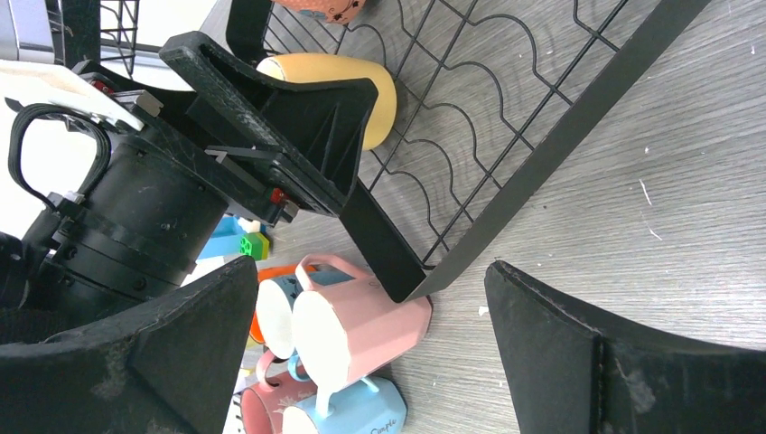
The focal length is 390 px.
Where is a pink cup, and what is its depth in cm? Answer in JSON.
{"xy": [355, 330], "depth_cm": 29.9}
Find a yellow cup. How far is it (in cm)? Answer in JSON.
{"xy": [299, 67], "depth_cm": 28.4}
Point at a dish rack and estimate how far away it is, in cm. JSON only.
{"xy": [400, 31], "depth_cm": 35.6}
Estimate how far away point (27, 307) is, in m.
0.148
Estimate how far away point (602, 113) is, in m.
0.222
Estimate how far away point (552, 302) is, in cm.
9.9
